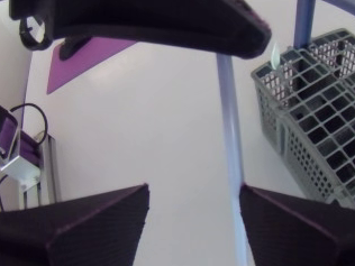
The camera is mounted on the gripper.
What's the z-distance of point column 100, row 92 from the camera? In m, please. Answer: 0.528 meters
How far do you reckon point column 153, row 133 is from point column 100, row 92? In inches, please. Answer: 7.4 inches
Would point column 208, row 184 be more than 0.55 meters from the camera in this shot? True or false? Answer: false
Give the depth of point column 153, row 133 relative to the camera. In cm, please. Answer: 41.9 centimeters
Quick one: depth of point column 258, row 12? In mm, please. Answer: 503 millimeters
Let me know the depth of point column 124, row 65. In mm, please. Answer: 551 millimeters
